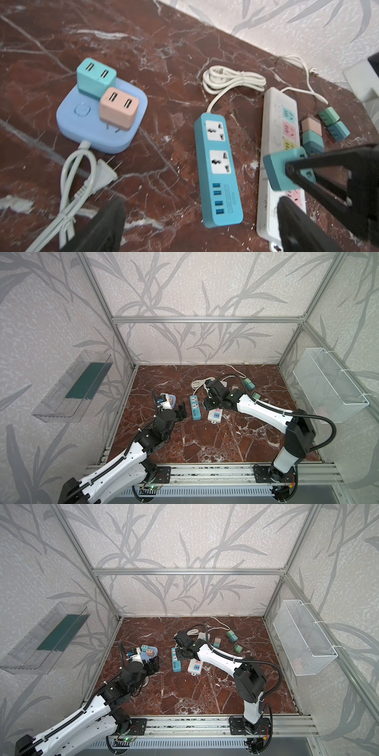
Query: Estimate the camera's range to the teal plug at (x=275, y=173). A rough figure will do.
Result: It's about 22 centimeters away.
Query: In the photo, does the teal plug at (x=275, y=173) appear to the left of the hand? Return a boolean.
Result: false
